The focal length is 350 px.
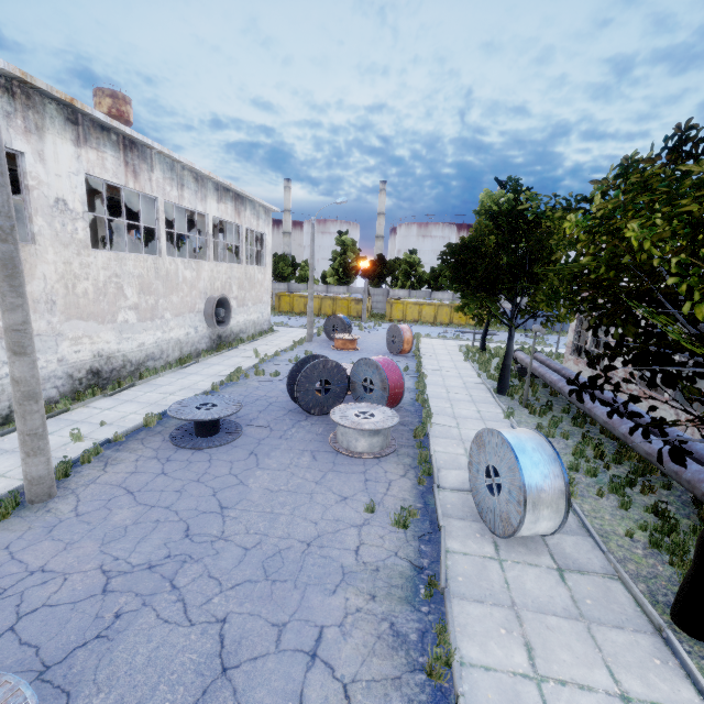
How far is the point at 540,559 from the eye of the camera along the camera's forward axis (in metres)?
6.50

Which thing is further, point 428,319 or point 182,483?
point 428,319

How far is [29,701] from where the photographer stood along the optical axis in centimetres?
327

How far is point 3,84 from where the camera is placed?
387 inches

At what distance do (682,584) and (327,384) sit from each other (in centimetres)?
987

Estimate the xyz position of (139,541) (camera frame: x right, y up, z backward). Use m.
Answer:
(-3.87, -3.45, -6.40)

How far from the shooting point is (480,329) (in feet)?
129

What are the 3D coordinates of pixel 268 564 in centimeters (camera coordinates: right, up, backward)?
(-143, -366, -605)

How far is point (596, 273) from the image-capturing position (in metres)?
5.01

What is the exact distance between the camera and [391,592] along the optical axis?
5.64 metres

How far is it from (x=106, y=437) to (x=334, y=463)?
6695 mm

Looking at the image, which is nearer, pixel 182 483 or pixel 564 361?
pixel 182 483

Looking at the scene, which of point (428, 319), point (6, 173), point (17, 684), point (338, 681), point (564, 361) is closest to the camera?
point (17, 684)

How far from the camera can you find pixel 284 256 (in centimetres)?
5472

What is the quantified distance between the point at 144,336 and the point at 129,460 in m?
8.51

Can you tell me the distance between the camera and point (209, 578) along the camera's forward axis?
5.72m

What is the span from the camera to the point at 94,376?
44.3ft

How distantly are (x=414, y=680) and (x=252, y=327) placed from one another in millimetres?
24635

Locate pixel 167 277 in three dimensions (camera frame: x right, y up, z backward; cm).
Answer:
(-893, 360, -1706)

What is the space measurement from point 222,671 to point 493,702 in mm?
3324

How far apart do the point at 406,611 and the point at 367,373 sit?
26.9 ft

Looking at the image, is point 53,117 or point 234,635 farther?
point 53,117

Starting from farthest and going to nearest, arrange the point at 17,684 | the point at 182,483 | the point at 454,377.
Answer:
1. the point at 454,377
2. the point at 182,483
3. the point at 17,684
